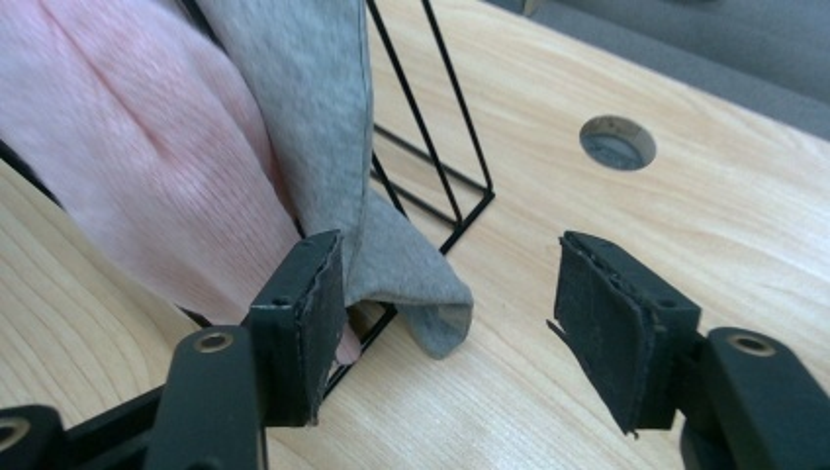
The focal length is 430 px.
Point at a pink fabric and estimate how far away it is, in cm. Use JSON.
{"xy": [130, 120], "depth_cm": 7.9}
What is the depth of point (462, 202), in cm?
25.6
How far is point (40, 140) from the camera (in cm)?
8.2
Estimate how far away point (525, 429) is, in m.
0.191
